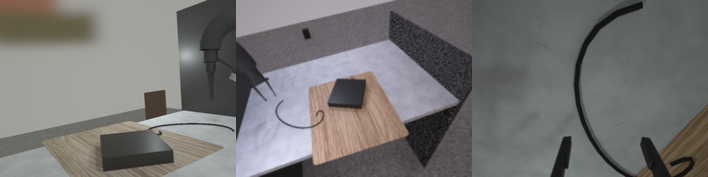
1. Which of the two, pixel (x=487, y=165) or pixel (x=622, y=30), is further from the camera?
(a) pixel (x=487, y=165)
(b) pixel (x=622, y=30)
(a)
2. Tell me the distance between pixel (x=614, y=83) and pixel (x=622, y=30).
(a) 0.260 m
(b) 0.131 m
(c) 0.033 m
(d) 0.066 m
(d)
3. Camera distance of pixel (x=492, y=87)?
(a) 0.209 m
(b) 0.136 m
(a)
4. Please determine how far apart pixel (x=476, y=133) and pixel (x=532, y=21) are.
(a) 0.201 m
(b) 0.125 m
(a)
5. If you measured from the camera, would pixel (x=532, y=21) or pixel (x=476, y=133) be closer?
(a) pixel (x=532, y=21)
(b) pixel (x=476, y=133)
(a)
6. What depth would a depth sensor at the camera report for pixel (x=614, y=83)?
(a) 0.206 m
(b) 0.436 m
(a)
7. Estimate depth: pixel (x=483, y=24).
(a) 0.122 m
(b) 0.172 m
(b)
